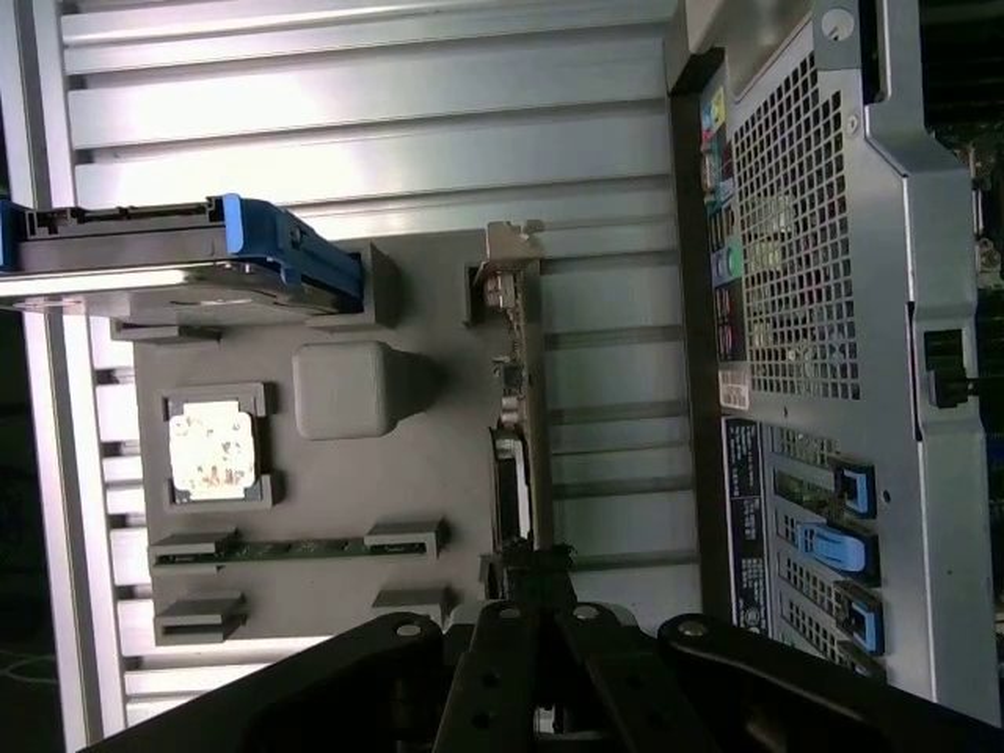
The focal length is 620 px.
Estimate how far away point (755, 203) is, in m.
0.247
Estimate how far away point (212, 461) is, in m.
0.313
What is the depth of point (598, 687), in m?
0.082
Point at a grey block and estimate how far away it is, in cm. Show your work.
Position in the image: (356, 388)
Edges: (362, 341), (369, 436)
Size in pixels = sqrt((369 - 362)**2 + (436 - 341)**2) = 95 px
Real size ~ 2.8 cm
Depth = focal length * real size / size in pixels = 620 * 2.8 / 95 = 18.3 cm
